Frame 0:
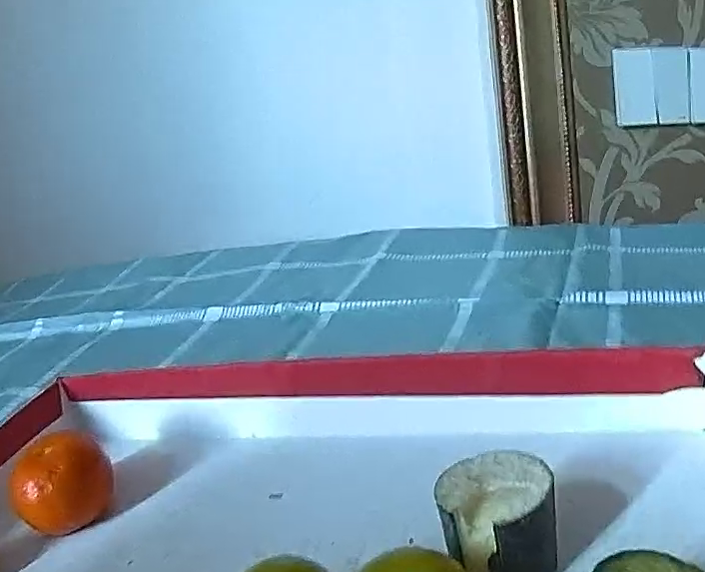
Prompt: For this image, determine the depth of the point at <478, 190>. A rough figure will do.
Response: Looks like 90 cm.

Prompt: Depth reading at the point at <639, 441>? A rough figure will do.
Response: 27 cm, roughly.

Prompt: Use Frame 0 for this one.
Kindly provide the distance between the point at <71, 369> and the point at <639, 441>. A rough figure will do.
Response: About 37 cm, straight-line.

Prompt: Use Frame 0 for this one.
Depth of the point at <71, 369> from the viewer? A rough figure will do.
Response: I'd estimate 48 cm.

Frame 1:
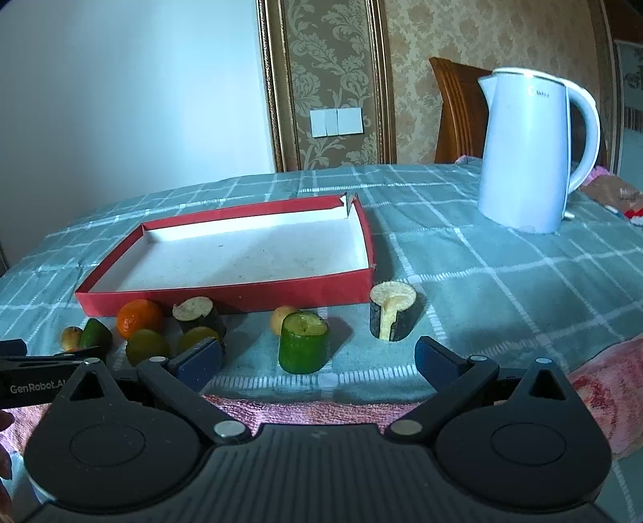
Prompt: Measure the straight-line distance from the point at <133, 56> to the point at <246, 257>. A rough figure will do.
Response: Looks like 92 cm.

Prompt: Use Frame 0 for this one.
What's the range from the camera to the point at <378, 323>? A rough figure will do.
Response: Roughly 45 cm.

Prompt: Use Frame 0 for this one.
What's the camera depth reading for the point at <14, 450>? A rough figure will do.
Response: Approximately 33 cm.

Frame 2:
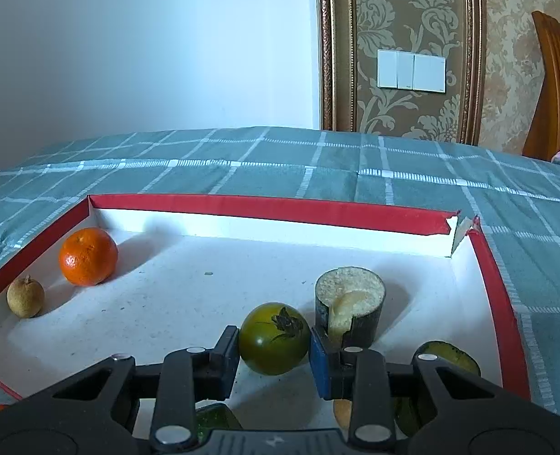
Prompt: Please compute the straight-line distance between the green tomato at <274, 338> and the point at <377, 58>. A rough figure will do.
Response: Looks like 73 cm.

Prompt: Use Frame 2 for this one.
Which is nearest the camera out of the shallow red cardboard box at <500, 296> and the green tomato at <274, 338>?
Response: The green tomato.

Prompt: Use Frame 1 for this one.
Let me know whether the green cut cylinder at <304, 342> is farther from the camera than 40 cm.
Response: No

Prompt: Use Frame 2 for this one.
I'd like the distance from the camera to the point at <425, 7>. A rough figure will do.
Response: I'd say 61 cm.

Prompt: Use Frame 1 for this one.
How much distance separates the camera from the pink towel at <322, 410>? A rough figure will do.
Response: I'd say 16 cm.

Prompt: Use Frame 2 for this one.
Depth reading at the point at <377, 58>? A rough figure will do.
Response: Estimated at 68 cm.

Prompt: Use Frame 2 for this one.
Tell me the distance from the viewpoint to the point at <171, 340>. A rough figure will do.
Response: I'd estimate 18 cm.

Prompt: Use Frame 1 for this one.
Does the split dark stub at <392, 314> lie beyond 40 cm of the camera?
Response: No

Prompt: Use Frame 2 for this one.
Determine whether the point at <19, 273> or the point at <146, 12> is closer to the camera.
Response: That would be the point at <19, 273>.

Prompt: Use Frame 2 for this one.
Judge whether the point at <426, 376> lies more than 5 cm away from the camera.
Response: Yes

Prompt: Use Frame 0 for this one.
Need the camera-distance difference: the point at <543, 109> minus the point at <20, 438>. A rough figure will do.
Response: About 45 cm further away.

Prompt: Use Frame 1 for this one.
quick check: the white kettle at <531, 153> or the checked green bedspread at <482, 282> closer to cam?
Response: That would be the checked green bedspread.

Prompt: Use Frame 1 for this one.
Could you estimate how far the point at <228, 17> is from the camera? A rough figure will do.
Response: 69 cm or so.

